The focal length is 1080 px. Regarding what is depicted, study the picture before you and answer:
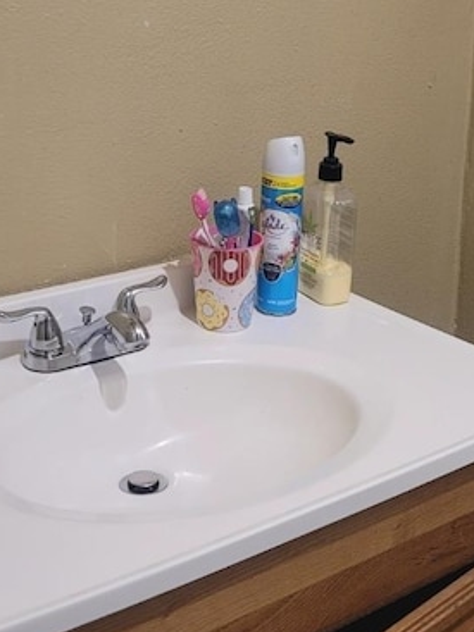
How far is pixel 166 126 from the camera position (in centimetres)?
139

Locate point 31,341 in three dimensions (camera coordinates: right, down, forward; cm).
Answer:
(-23, 3, 125)

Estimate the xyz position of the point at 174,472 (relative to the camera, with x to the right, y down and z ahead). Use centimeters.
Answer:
(-7, 18, 123)

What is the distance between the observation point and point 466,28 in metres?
1.68

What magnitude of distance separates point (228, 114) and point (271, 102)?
74mm

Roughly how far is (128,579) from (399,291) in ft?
3.22

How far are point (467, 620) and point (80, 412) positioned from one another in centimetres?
51

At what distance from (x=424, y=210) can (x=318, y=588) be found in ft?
2.76

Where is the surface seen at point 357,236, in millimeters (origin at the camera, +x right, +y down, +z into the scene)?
(186, -121, 1659)

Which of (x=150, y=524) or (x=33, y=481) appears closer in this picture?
(x=150, y=524)

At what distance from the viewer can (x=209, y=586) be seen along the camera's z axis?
0.94 metres

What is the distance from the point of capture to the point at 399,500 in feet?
3.57

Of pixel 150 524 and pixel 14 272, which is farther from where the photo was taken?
pixel 14 272

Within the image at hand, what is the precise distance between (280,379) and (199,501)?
198 mm

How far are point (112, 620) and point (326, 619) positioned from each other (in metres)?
0.27

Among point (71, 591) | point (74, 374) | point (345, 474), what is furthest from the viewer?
point (74, 374)

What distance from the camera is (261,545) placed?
0.94 meters

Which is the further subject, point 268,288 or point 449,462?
point 268,288

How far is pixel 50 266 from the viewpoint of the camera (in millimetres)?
1344

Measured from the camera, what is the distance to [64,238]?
1.34 m

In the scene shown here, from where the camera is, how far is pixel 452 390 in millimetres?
1212

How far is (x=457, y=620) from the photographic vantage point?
1.19 m

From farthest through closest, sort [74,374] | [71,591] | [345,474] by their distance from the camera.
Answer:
[74,374] → [345,474] → [71,591]
